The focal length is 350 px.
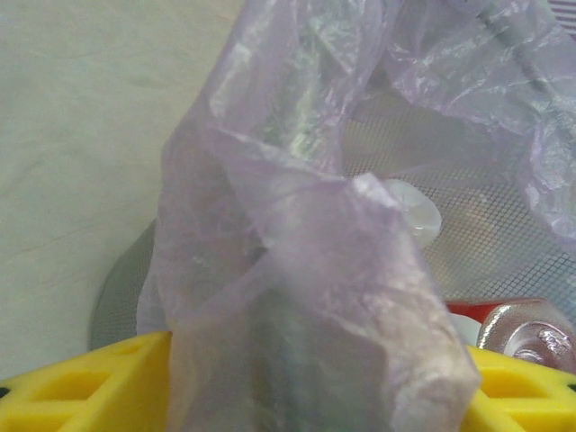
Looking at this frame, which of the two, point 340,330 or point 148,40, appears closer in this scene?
point 340,330

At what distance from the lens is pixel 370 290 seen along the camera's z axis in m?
0.062

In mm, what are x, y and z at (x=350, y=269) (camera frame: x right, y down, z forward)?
(12, 9, 64)

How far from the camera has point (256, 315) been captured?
6.8 cm

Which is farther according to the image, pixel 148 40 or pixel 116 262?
pixel 148 40

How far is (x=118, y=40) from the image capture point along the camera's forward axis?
1.151 feet

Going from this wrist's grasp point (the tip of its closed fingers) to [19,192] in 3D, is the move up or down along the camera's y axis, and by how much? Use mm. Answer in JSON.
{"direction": "up", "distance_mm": 54}

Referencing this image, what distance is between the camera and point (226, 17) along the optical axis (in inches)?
17.83

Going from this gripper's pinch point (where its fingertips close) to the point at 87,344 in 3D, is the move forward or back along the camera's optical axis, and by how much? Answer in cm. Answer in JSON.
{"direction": "forward", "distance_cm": 17.3}

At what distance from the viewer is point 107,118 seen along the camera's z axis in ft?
1.059

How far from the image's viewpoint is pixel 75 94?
0.311 meters

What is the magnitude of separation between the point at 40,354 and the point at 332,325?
26.9cm

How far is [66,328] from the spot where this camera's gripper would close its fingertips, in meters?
0.237

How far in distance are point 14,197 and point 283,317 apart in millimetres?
284

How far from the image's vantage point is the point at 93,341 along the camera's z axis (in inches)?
10.36

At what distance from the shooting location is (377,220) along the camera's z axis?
65 mm

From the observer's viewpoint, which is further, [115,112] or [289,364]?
[115,112]

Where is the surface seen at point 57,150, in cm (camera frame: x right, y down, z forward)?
(-18.7, -5.5, 29.0)

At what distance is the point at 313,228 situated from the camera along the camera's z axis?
67 millimetres

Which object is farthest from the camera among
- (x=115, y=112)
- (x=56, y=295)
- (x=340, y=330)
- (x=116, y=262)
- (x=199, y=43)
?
(x=199, y=43)

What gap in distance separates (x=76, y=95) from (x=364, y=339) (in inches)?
13.56

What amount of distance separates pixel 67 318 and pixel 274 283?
26.0 cm

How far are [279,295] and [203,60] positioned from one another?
1.334ft

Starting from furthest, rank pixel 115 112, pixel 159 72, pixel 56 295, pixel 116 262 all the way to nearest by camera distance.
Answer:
pixel 159 72, pixel 115 112, pixel 116 262, pixel 56 295

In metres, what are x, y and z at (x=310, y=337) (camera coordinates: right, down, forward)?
(0.005, 0.022, 0.064)

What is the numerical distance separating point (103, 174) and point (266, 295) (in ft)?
0.950

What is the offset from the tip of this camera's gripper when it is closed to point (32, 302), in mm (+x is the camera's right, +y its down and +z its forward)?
(-181, 27, 159)
